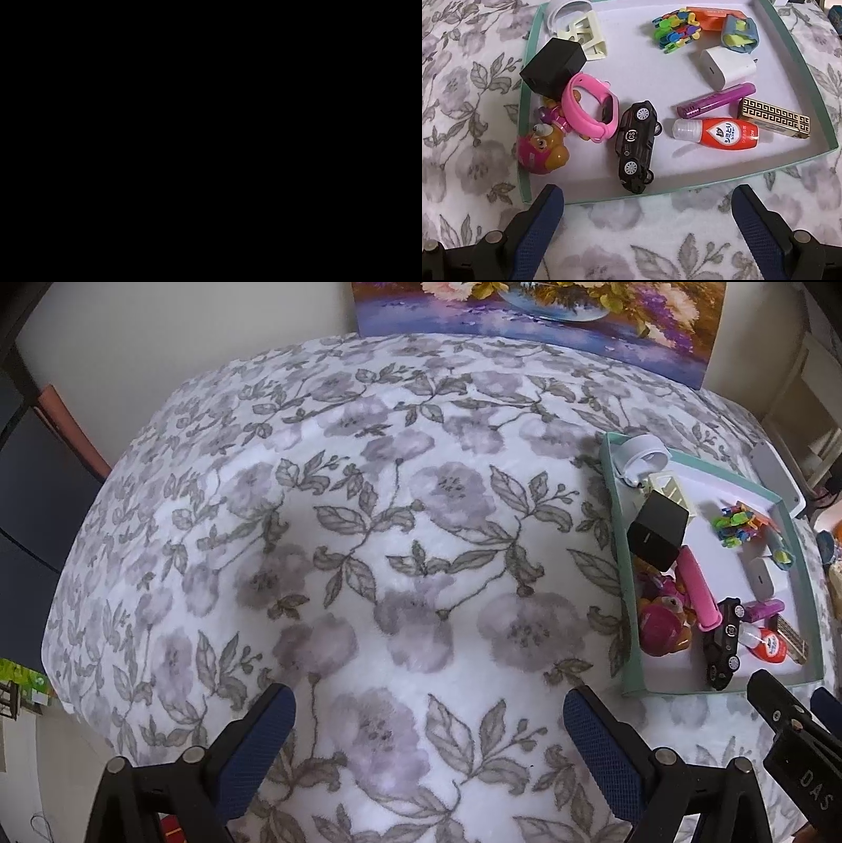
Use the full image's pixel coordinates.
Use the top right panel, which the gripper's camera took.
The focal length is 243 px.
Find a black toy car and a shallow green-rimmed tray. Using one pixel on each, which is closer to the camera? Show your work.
Black toy car: pixel (636, 138), depth ≈ 18.5 cm
Shallow green-rimmed tray: pixel (780, 42), depth ≈ 25.5 cm
Compare the depths: 18.5 < 25.5
Answer: black toy car
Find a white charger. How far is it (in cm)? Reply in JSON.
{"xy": [724, 66], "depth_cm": 21.4}
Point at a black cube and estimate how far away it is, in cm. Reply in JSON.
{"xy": [553, 67], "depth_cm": 19.4}
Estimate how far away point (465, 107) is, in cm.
23.2
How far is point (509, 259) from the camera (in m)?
0.061
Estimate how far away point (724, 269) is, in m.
0.171
